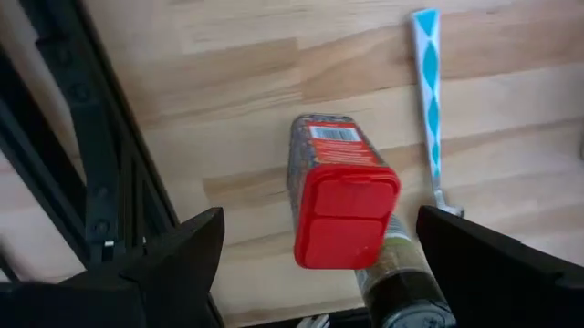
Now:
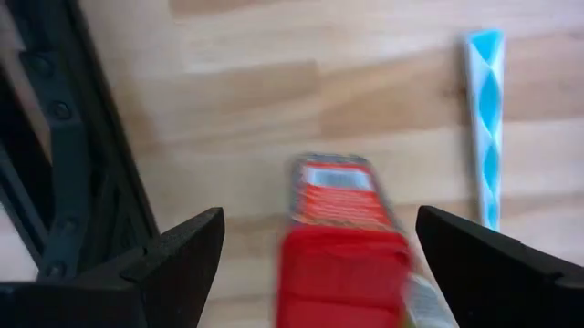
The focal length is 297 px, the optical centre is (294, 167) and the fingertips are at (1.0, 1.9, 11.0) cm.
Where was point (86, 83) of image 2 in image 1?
[97, 67]
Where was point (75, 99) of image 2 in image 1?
[92, 82]
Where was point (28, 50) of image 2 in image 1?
[42, 39]
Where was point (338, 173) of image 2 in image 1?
[332, 129]
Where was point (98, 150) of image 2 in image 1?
[114, 126]
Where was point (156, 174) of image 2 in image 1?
[161, 144]
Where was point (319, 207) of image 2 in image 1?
[326, 152]
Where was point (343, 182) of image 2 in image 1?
[337, 135]
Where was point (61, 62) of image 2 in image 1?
[76, 49]
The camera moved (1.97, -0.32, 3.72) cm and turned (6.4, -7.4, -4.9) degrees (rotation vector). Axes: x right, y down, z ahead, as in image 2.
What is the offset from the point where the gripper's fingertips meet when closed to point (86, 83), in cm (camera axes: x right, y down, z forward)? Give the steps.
Same point in image 1: (97, 67)
Lens distortion: small
With the camera's turn undone = (97, 67) rotated by (-6.4, 7.4, 4.9) degrees = (160, 95)
Parallax in x = 160 - 86 = 74 px
Pixels from centre = 160 - 294 = -134 px
Depth = (focal length * move right - pixels from centre * move ahead) / parallax = (297 * 1.97 - (-134) * 3.72) / 74 = (585.09 - (-498.48)) / 74 = 1083.57 / 74 = 14.6 cm
Right of the camera ≈ -10.4 cm
Down from the camera ≈ -4.2 cm
From the fingertips = (right, down, depth) - fingertips = (-10.4, -4.2, 14.6) - (1.0, 1.9, 11.0) = (-11.4, -6.1, 3.6) cm
Would closing now pinch that exact spot? no
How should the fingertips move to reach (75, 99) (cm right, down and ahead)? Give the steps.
Same point in image 1: (92, 82)
Lens distortion: small
With the camera's turn undone = (92, 82) rotated by (-6.4, 7.4, 4.9) degrees = (154, 108)
Parallax in x = 154 - 75 = 79 px
Pixels from centre = 154 - 294 = -140 px
Depth = (focal length * move right - pixels from centre * move ahead) / parallax = (297 * 1.97 - (-140) * 3.72) / 79 = (585.09 - (-520.8)) / 79 = 1105.89 / 79 = 14.0 cm
Right of the camera ≈ -10.5 cm
Down from the camera ≈ -3.3 cm
From the fingertips = (right, down, depth) - fingertips = (-10.5, -3.3, 14.0) - (1.0, 1.9, 11.0) = (-11.5, -5.2, 3.0) cm
Would closing now pinch that exact spot? no
